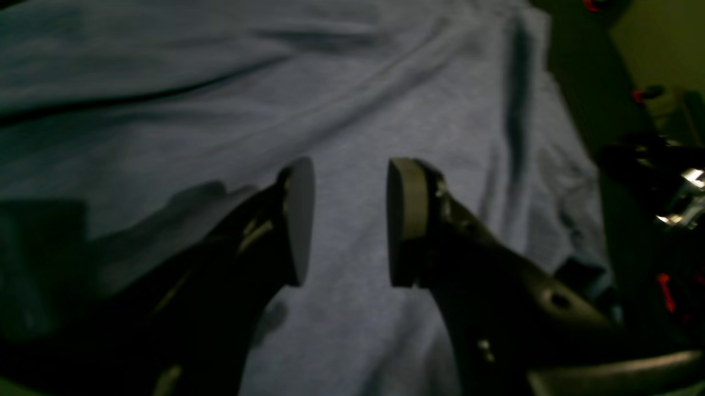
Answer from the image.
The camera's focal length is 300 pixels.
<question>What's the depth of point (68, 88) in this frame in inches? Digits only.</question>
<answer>6.6</answer>
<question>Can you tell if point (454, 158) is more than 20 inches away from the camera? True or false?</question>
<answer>False.</answer>
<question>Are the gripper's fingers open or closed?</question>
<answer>Open</answer>
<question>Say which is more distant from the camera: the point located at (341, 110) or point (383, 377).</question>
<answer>point located at (341, 110)</answer>
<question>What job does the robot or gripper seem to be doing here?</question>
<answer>It seems to be handling a piece of cloth, perhaps to fold or straighten it.</answer>
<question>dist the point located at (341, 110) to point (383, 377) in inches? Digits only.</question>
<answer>7.8</answer>
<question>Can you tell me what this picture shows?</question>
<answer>Two dark gripper fingers reach over a wrinkled grey-blue cloth spread out in dim light, with some unclear dark, red and shiny items off to the right.</answer>
